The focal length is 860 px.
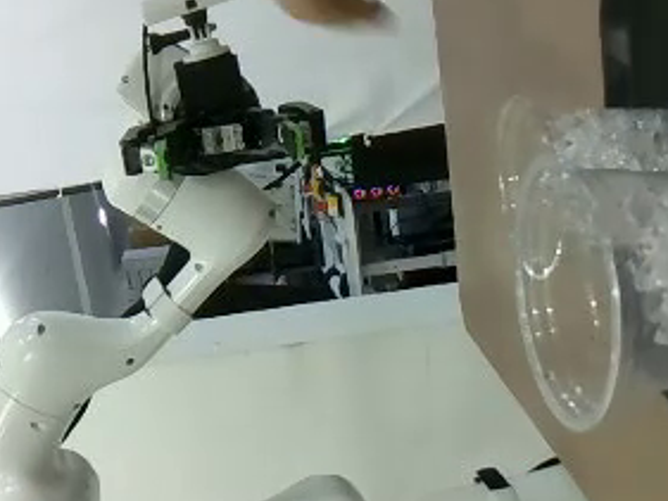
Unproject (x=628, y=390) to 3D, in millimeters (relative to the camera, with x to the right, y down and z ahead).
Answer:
(93, 42, 253)

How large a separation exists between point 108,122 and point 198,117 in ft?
5.749

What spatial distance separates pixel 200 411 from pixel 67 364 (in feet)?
3.679

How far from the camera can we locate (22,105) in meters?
2.284

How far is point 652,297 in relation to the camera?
24.9 cm

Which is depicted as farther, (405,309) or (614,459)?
(405,309)

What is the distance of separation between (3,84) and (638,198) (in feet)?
7.557

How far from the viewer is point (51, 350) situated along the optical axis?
30.20 inches

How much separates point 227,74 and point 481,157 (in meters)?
0.298

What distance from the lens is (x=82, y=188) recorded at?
236.1cm

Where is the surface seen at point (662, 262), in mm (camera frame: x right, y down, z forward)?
(102, 2, 251)

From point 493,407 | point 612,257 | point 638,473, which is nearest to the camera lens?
point 612,257

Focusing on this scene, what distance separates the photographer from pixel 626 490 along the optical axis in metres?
0.594

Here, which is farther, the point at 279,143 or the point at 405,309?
the point at 405,309

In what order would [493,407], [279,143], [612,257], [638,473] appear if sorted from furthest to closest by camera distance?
1. [493,407]
2. [279,143]
3. [638,473]
4. [612,257]

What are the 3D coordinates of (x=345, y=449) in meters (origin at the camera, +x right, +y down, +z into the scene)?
(0.031, 0.462, 1.928)

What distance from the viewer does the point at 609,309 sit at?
0.267 m

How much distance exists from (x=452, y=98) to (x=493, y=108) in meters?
0.138

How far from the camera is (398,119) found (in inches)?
94.28

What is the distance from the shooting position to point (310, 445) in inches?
75.40

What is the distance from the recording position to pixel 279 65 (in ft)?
7.621

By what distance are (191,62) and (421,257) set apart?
234.0cm

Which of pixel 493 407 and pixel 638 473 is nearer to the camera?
pixel 638 473
